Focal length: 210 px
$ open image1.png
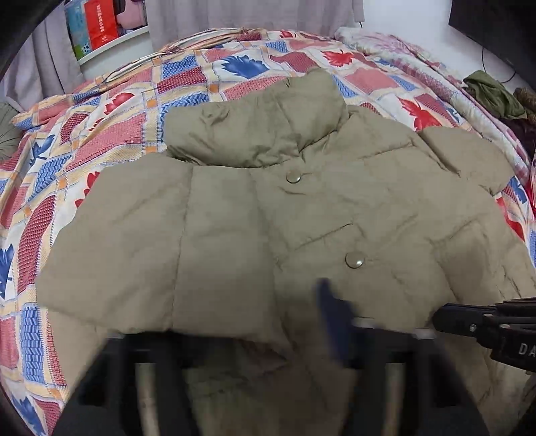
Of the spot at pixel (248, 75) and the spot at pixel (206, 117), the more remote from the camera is the spot at pixel (248, 75).
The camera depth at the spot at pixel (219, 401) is 8.8 centimeters.
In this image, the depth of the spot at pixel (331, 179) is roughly 19.4 centimeters.
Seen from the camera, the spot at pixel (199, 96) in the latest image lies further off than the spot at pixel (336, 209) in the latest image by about 12.2 centimeters.
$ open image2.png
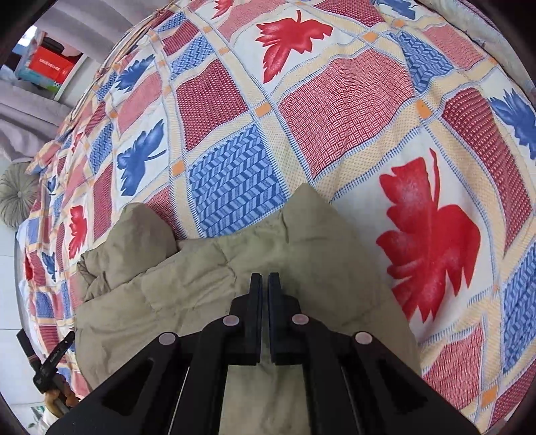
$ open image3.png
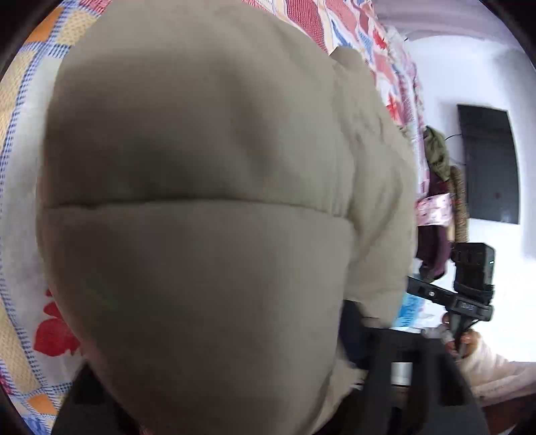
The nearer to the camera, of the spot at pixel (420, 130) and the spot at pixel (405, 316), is the spot at pixel (420, 130).
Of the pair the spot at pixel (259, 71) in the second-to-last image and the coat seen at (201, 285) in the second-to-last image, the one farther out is the spot at pixel (259, 71) in the second-to-last image.
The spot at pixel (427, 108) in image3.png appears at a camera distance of 82.3 centimeters.
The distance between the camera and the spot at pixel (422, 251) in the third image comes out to 69.1 centimeters.
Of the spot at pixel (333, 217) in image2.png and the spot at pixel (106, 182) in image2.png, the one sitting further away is the spot at pixel (106, 182) in image2.png.
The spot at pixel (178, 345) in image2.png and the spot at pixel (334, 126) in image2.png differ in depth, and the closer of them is the spot at pixel (178, 345) in image2.png.
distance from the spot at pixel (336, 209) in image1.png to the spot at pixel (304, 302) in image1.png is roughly 8.7 centimeters
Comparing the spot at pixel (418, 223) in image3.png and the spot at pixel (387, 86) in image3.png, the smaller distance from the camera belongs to the spot at pixel (387, 86) in image3.png.
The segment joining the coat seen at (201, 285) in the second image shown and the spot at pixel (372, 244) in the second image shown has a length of 12.8 centimeters.
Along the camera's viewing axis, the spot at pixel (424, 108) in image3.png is 78.4 centimeters out.
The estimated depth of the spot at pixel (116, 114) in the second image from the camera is 34.0 centimeters.
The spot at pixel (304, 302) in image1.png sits 13.3 centimeters from the camera.
